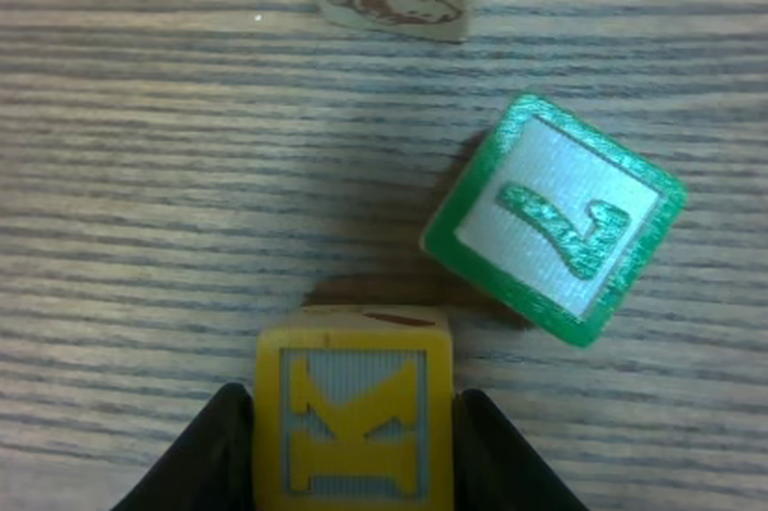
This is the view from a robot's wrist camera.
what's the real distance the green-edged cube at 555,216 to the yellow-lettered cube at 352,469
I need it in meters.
approx. 0.047 m
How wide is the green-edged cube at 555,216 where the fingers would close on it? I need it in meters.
approx. 0.029 m
